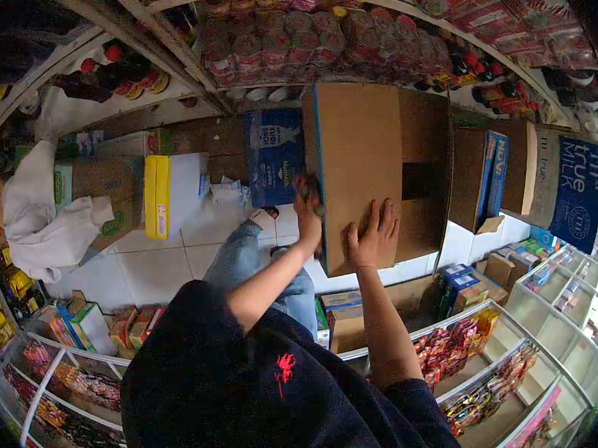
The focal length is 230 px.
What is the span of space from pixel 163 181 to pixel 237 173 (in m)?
0.398

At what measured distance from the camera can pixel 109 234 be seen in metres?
0.498

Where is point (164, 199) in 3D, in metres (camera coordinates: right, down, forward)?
(-0.385, -0.072, 0.576)

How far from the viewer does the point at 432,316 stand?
131.6 centimetres

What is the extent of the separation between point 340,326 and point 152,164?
42.16 inches

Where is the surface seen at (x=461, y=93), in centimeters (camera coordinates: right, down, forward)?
(53.6, -43.2, 52.4)

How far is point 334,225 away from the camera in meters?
0.443

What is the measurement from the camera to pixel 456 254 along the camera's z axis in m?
1.413

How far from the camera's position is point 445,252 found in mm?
1399

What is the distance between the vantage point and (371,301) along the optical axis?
371 millimetres

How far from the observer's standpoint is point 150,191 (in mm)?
554

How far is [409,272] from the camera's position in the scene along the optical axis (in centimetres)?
132.3

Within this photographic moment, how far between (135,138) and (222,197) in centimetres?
47.9

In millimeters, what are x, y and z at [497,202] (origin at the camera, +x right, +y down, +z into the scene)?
(555, -61, 463)

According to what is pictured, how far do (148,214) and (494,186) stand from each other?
97.9 centimetres

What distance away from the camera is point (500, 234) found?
1.428 m
